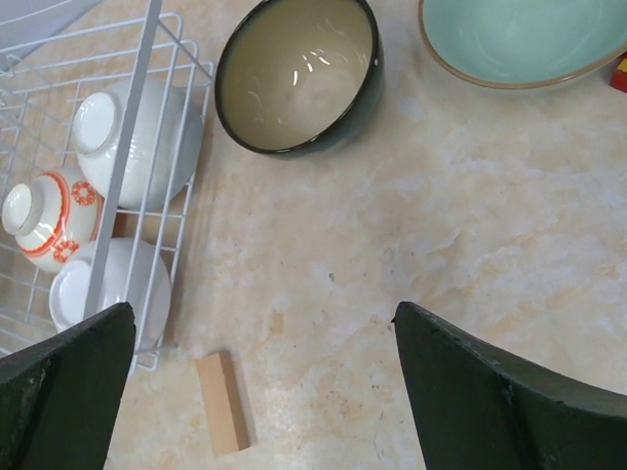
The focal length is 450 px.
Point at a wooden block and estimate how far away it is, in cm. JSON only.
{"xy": [229, 433], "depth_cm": 33.5}
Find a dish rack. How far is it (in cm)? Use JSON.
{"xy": [2, 130], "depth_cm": 60.0}
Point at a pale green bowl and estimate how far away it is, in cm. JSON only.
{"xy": [516, 45], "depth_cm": 27.1}
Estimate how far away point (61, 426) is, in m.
0.095
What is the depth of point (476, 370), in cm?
9.1
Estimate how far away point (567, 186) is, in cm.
26.3
